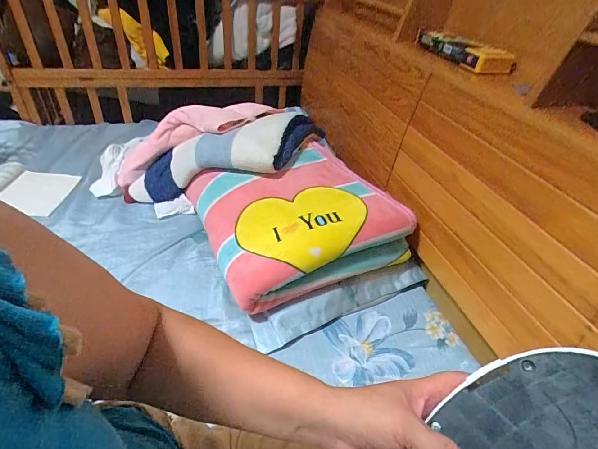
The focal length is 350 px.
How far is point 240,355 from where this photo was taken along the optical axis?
308 mm

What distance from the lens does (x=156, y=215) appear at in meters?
0.935

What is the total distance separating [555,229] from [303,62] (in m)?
1.138

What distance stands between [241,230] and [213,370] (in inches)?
17.79

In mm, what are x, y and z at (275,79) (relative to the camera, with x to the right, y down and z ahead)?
(-94, -576, 1378)

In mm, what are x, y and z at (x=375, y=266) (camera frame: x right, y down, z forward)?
(164, 90, 742)

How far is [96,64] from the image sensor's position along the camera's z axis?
1.199 metres

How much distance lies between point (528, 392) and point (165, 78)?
1377 millimetres

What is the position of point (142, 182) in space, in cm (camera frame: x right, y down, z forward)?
(-43.2, -11.6, 95.6)

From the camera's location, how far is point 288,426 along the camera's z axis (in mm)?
286

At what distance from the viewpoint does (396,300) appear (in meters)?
0.764

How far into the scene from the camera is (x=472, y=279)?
0.730 metres

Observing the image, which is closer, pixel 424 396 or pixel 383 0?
pixel 424 396

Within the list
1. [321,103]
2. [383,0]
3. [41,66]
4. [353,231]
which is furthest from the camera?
[321,103]

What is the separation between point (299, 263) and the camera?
25.46 inches

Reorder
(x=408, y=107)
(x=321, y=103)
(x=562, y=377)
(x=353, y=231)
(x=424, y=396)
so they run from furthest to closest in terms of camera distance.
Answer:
(x=321, y=103), (x=408, y=107), (x=353, y=231), (x=424, y=396), (x=562, y=377)

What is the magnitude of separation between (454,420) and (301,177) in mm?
644

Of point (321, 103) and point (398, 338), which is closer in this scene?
point (398, 338)

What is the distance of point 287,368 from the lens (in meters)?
0.307

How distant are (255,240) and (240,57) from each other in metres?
0.971

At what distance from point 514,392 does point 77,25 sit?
1497mm

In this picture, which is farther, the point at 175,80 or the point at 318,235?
the point at 175,80

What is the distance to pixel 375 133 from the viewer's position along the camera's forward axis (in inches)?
37.51
